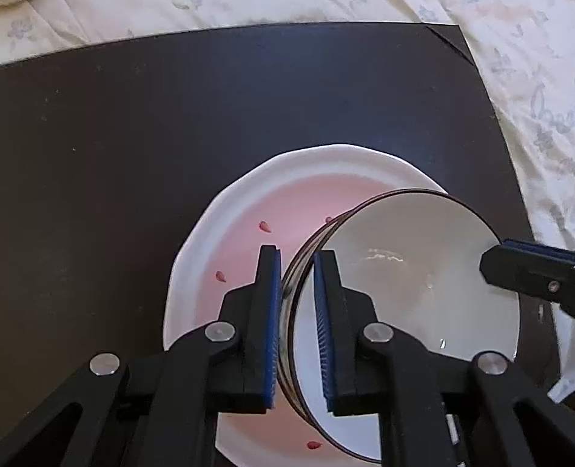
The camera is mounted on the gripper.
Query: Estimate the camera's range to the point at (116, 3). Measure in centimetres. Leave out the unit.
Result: 21.4
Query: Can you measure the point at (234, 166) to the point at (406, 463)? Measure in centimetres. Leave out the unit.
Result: 20.5
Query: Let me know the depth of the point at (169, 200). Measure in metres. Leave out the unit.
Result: 0.218
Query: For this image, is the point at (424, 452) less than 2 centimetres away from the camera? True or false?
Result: false
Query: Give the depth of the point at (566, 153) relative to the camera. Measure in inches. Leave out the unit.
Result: 12.4
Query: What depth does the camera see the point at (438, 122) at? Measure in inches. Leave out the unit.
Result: 11.2
